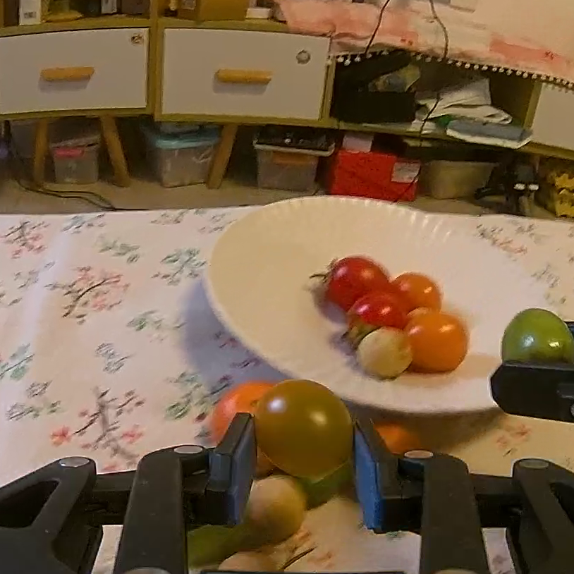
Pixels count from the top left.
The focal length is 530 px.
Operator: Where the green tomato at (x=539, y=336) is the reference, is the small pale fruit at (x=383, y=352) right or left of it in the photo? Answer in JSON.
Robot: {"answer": "left"}
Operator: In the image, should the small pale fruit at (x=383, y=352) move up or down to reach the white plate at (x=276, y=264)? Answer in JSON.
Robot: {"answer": "up"}
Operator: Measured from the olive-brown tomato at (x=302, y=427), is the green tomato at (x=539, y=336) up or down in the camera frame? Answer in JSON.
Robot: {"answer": "up"}
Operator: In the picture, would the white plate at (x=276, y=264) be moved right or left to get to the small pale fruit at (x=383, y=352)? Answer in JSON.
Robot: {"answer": "right"}
